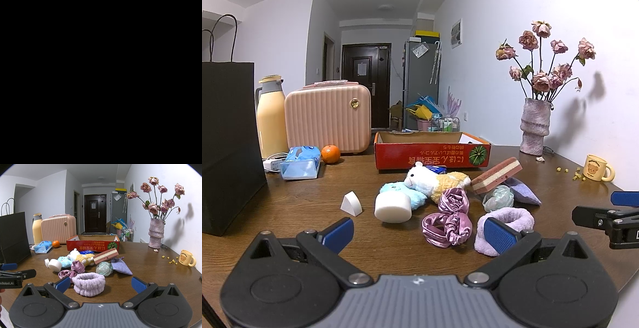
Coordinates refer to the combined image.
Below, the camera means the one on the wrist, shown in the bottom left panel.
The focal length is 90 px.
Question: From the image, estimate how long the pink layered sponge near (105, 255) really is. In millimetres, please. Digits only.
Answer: 100

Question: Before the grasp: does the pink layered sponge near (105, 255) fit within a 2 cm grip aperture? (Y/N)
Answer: N.

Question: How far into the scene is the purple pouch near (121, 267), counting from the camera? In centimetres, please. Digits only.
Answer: 35.4

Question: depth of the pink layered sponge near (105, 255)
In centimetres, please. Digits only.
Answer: 36.7

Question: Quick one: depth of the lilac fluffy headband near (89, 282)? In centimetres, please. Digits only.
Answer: 25.6

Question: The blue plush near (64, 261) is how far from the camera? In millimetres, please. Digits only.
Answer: 401

